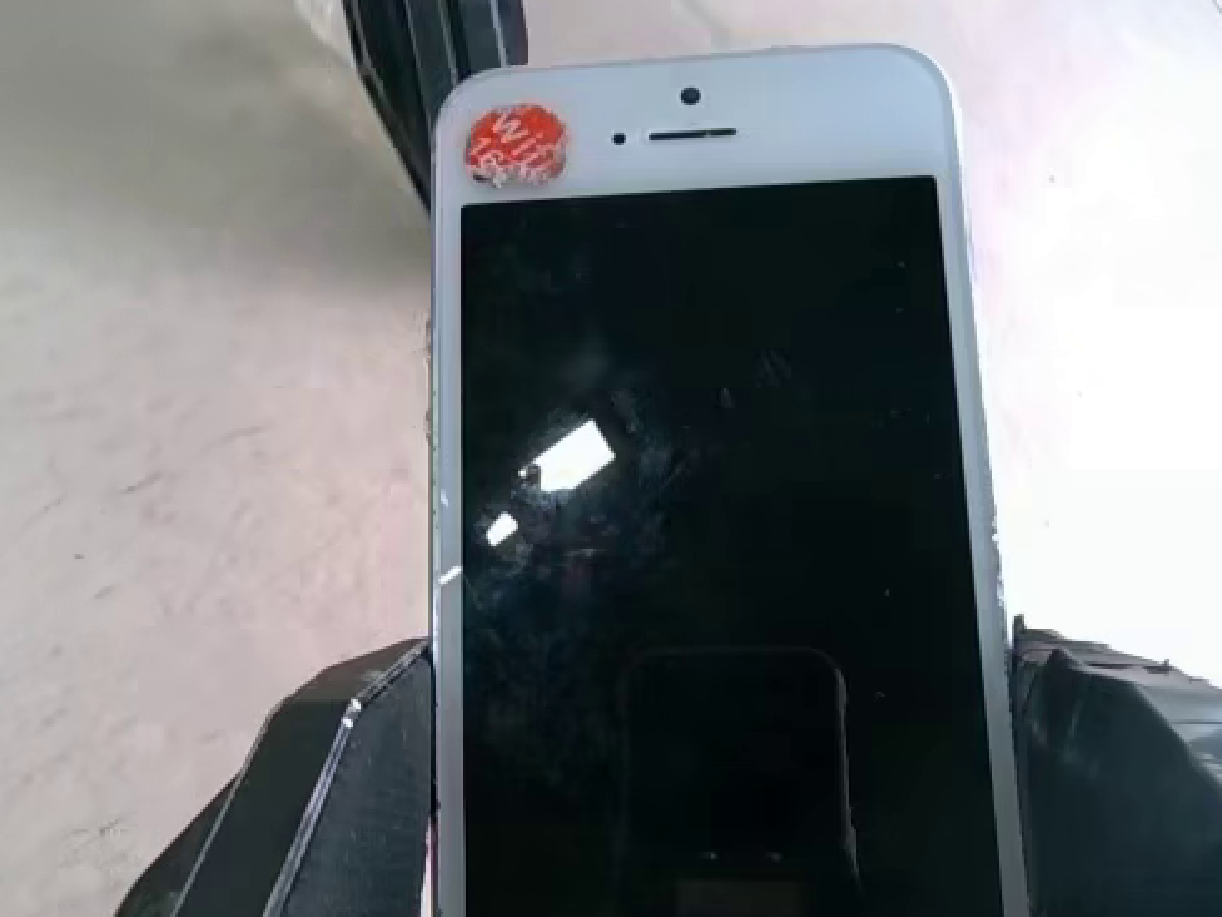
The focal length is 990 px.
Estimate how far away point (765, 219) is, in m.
0.104
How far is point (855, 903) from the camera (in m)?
0.087
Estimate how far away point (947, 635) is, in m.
0.092
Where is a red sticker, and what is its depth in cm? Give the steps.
Position in the image: (517, 144)
Opposite edges: (469, 145), (564, 145)
Size in the image = 564 - 469 = 95 px
True size ~ 1.1 cm
Distance from the camera = focal length * true size / size in the image = 990 * 1.1 / 95 = 11.5 cm
